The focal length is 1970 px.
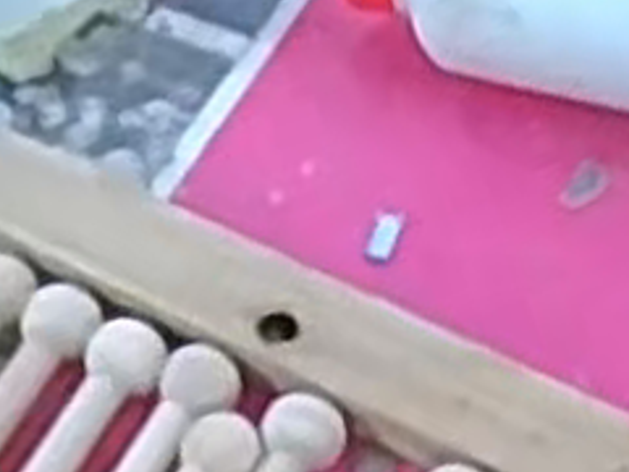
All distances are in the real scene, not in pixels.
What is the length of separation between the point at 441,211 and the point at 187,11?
0.10 meters

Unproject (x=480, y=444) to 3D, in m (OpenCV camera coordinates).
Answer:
(0.038, 0.048, 0.453)

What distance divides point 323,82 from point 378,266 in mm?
60

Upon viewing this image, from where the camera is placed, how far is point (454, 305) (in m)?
0.49

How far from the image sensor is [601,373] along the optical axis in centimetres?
48.6

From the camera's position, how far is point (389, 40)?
0.53m

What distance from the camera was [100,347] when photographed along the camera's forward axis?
18.89 inches

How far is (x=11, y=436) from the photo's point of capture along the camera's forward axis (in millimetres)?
475

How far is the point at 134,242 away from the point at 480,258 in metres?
0.09

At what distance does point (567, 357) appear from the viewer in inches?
19.23

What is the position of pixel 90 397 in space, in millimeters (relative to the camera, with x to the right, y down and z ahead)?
(-53, 38, 475)

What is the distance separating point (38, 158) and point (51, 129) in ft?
0.10

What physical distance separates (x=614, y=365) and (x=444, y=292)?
0.05 m

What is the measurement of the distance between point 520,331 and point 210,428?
8.3 centimetres

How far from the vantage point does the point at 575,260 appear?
50.1 cm

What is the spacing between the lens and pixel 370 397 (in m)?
0.47

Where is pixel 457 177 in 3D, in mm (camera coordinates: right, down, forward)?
(37, -15, 515)

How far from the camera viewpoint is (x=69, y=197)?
1.619 feet
